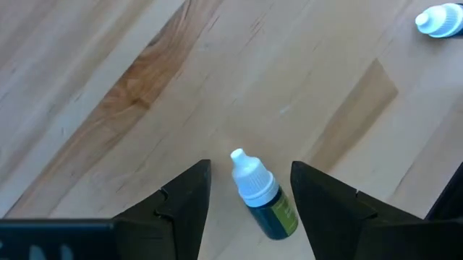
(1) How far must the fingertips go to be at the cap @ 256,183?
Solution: 1.2 centimetres
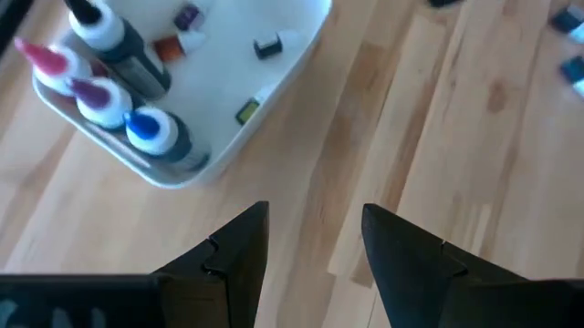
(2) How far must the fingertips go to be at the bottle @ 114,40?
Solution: 19.2 centimetres
